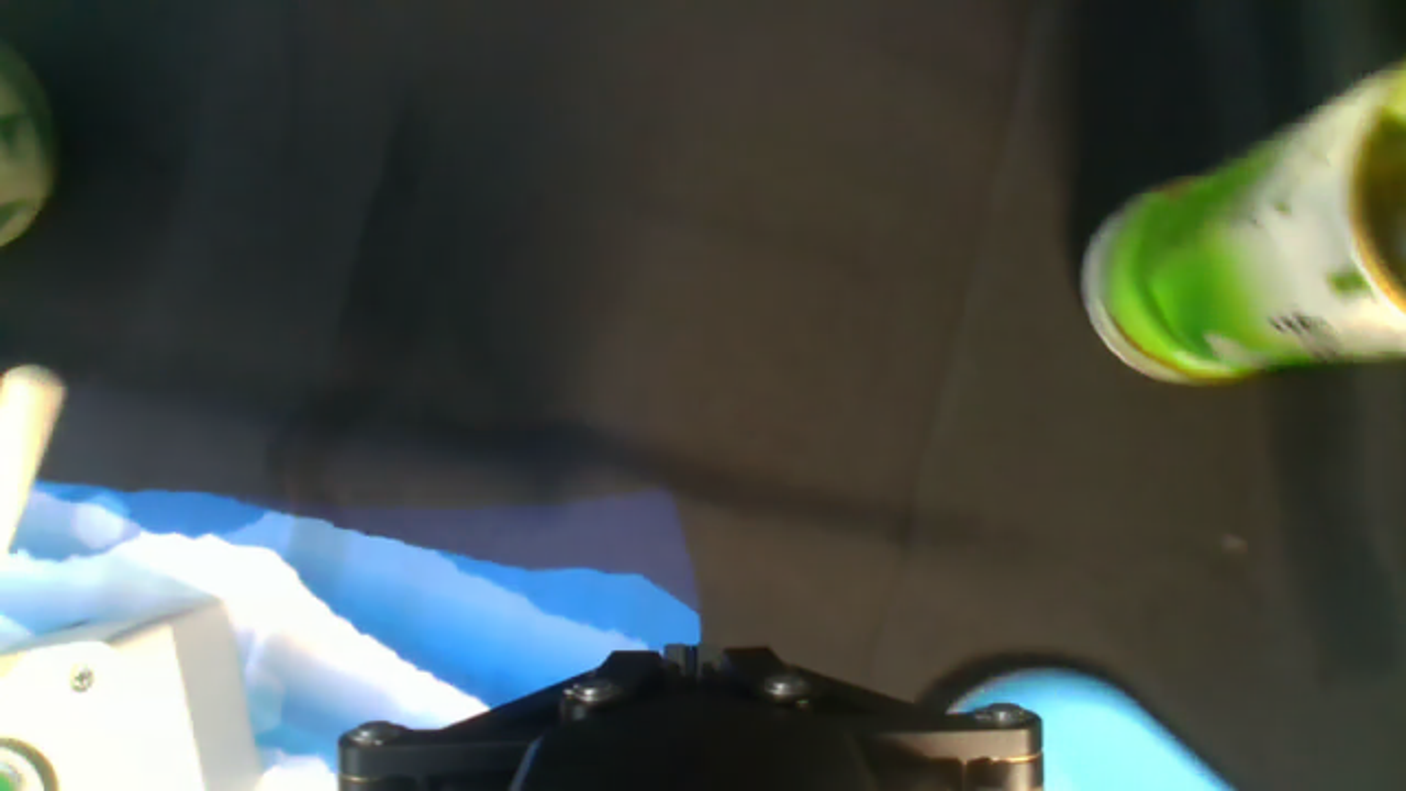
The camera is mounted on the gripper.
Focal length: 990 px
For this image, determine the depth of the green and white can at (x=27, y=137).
33.5 cm
